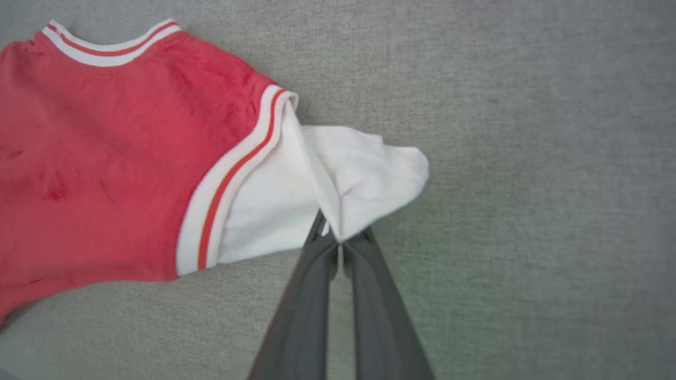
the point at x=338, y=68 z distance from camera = 12.9 centimeters
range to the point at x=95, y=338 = 16.3 centimeters
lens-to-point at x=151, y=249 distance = 13.1 centimeters
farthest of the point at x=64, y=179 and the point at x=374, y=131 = the point at x=64, y=179
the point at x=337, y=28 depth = 13.2 centimeters
